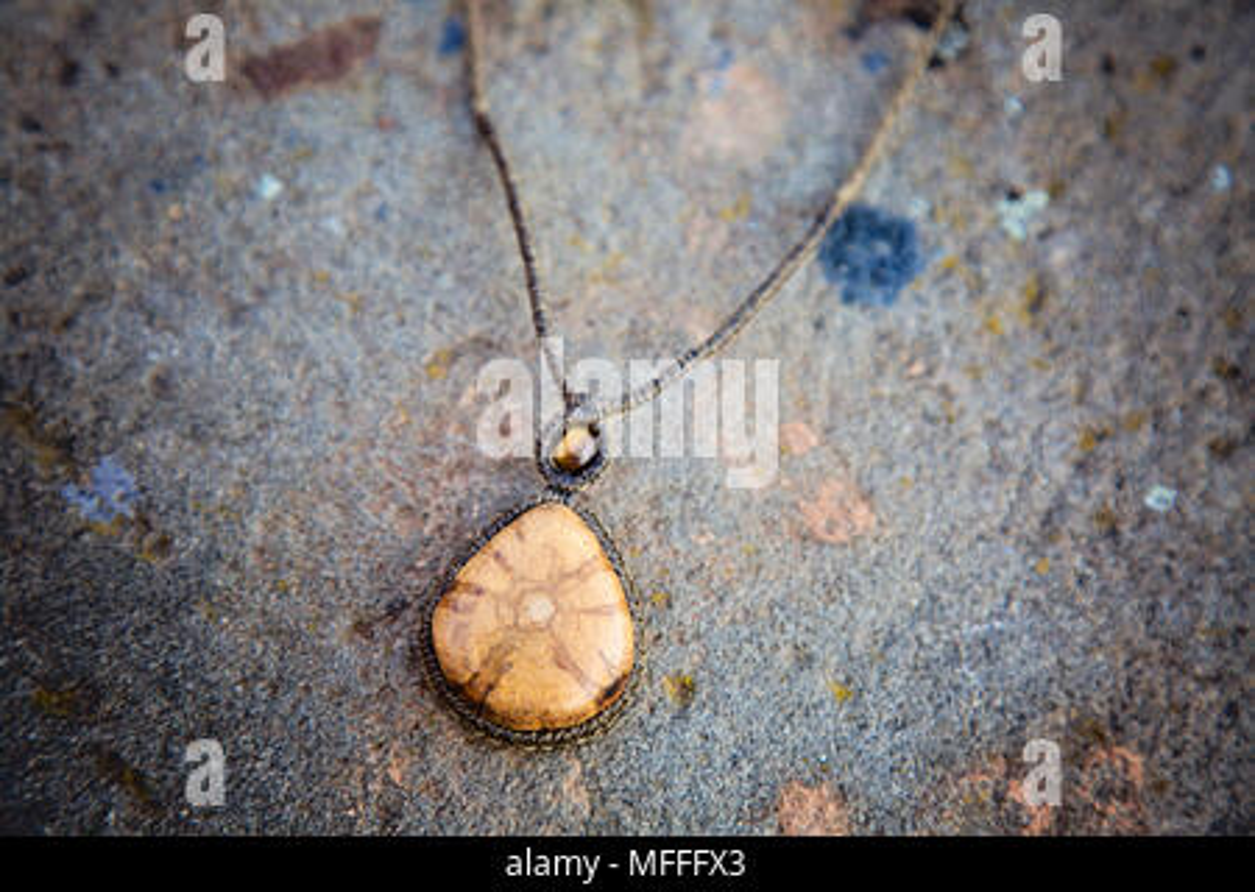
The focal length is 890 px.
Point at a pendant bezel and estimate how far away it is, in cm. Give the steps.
Position in the image: (478, 712)
Edges: (525, 748), (542, 491)
Apparent size = √((542 − 525)² + (748 − 491)²) = 258 px
Real size ≈ 4.3 cm
Depth = focal length × real size / apparent size = 890 × 4.3 / 258 = 14.8 cm
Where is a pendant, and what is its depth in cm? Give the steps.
Position in the image: (539, 614)
Edges: (514, 742), (573, 427)
Apparent size = √((573 − 514)² + (742 − 427)²) = 320 px
Real size ≈ 5.3 cm
Depth = focal length × real size / apparent size = 890 × 5.3 / 320 = 14.7 cm
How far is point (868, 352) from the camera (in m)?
0.178
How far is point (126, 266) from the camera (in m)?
0.175
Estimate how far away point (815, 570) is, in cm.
16.5
